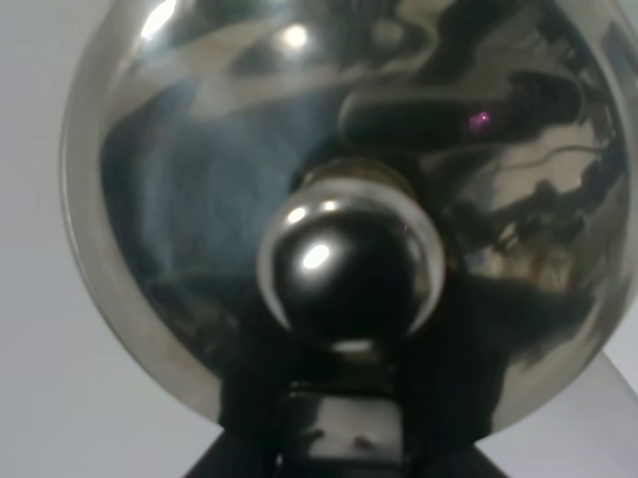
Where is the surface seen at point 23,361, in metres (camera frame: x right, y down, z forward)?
(-0.165, 0.065, 0.335)

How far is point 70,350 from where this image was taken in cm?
33.3

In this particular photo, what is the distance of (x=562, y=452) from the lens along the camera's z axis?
33.8 cm

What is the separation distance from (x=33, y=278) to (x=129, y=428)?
9.6cm

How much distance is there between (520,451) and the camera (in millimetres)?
338

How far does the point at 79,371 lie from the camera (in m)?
0.333

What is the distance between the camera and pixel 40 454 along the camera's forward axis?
0.341 metres

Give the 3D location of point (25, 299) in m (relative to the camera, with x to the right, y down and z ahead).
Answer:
(-0.161, 0.030, 0.330)

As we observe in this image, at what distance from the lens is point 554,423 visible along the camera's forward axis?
341 mm

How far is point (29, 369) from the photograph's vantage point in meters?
0.336

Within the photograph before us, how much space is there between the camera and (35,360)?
13.20 inches

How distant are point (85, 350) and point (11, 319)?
0.044 meters

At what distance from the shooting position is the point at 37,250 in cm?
32.6

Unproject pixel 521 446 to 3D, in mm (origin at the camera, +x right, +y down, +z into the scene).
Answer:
(109, 113, 338)
